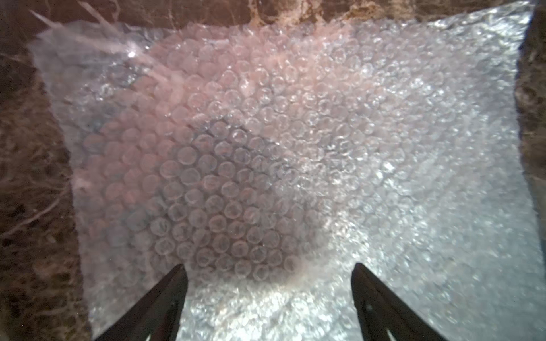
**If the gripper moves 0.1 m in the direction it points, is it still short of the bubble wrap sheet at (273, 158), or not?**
Nope.

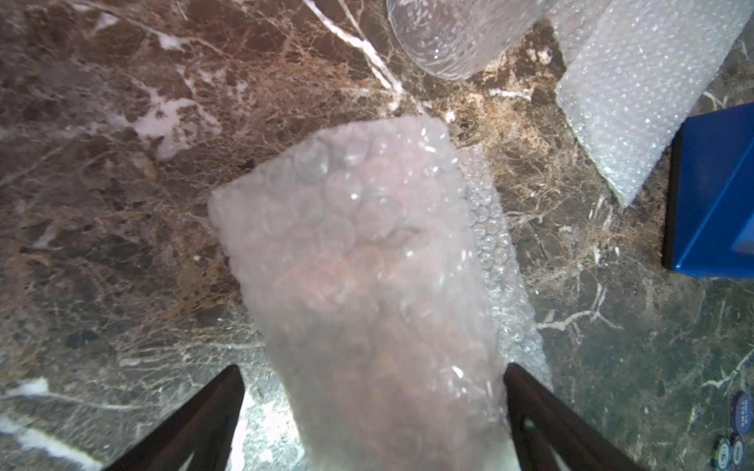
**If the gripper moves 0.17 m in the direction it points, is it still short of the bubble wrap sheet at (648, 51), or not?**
Yep.

